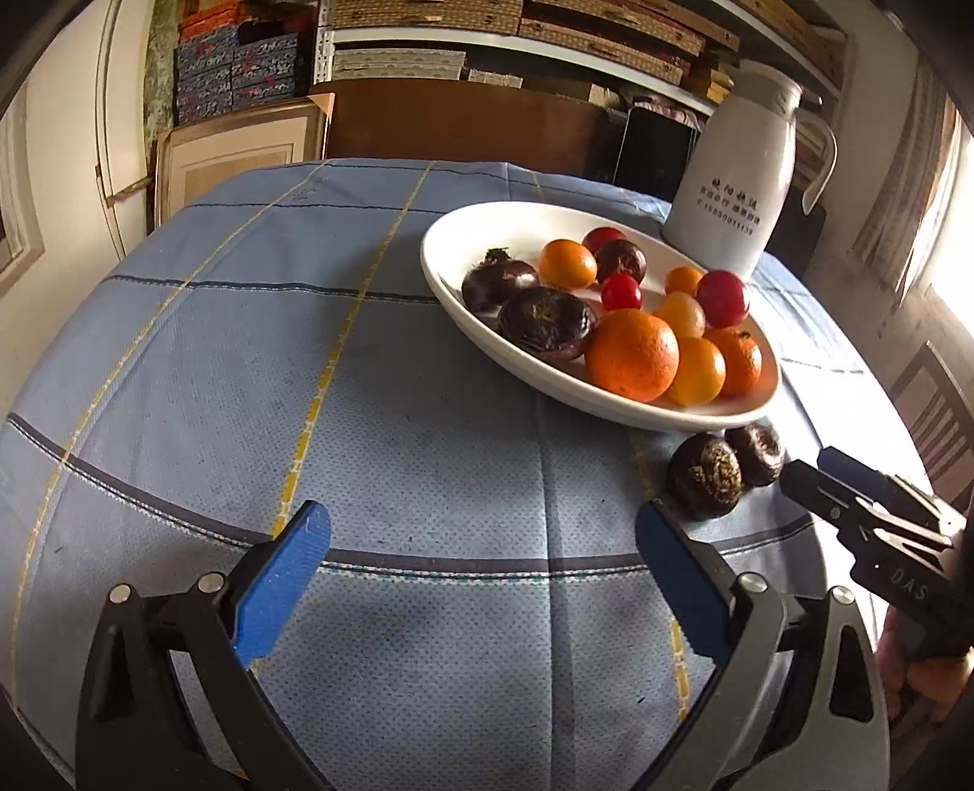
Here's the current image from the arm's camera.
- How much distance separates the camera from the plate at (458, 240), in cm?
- It's roughly 24.4 cm from the lens.
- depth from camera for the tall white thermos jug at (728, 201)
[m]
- It's 0.320 m away.
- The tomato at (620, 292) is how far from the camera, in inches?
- Looks like 8.9 in.
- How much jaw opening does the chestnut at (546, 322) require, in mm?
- 39 mm wide.
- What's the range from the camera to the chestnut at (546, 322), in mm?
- The depth is 157 mm.
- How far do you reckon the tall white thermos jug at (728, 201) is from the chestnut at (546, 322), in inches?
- The distance is about 14.4 in.
